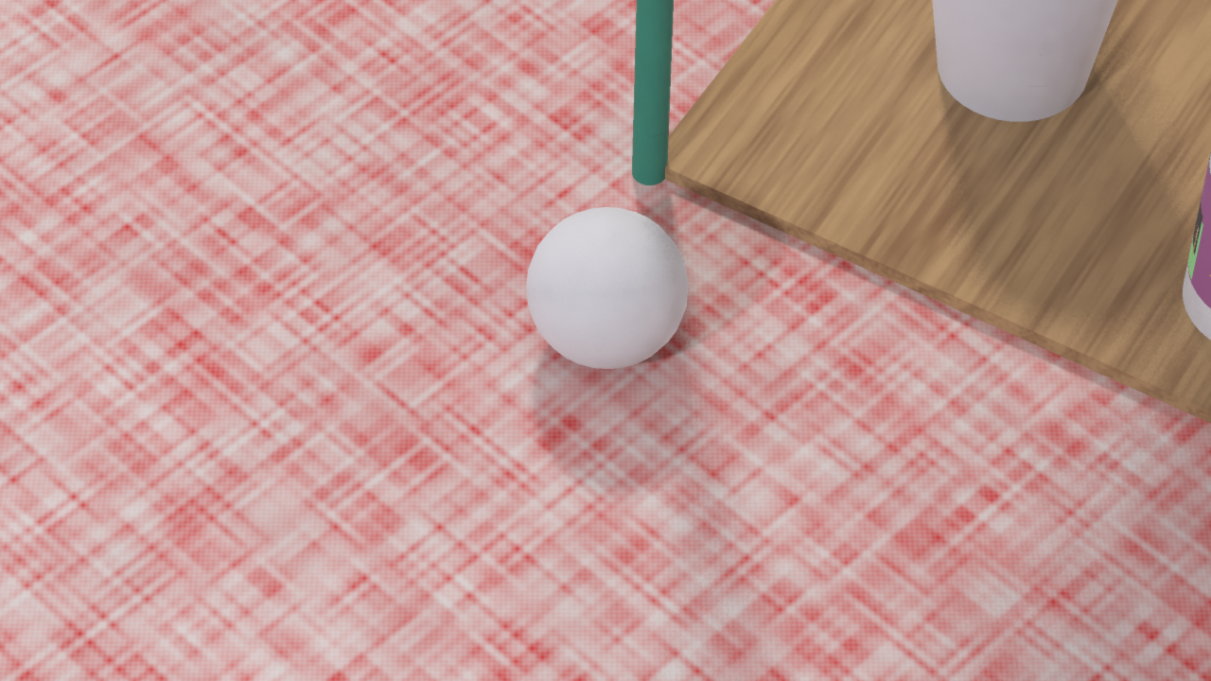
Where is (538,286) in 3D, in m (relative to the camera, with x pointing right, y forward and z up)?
(-0.023, 1.268, 0.019)

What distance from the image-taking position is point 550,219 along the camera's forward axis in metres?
1.34

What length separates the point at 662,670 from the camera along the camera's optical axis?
121.6cm

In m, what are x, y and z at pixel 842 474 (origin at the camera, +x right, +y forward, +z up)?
(0.082, 1.268, -0.046)

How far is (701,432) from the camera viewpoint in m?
1.28

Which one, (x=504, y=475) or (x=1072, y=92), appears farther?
(x=1072, y=92)

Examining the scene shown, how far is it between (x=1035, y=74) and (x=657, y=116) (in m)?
0.14

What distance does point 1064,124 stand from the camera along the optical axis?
1364 mm

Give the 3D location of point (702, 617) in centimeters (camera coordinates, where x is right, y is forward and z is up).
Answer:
(3.3, 123.0, -9.3)

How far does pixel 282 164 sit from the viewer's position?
4.447 feet

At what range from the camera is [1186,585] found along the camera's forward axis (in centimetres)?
124.0

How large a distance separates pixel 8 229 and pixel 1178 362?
425 mm

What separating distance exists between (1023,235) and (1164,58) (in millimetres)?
107

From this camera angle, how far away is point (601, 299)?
1.25m

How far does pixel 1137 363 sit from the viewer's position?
1292 mm

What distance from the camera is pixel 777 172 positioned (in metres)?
1.35

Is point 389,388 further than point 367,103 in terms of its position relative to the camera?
No

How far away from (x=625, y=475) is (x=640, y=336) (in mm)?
49

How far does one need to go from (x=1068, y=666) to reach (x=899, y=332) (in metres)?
0.15

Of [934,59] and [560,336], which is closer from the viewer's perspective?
[560,336]

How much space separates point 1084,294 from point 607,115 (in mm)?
194
